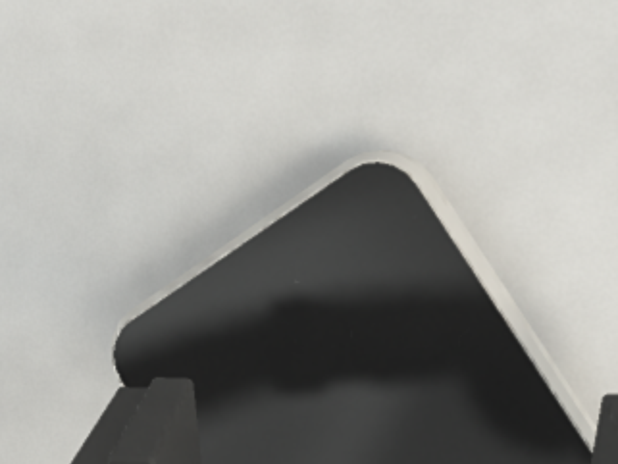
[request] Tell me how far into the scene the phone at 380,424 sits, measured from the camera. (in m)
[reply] 0.12 metres
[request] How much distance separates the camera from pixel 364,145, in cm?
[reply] 12 centimetres
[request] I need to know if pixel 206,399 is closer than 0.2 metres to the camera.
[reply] yes
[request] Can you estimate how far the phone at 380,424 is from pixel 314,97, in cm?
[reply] 6 centimetres
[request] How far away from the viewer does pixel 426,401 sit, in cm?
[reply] 12 centimetres
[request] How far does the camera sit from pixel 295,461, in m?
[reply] 0.13 metres
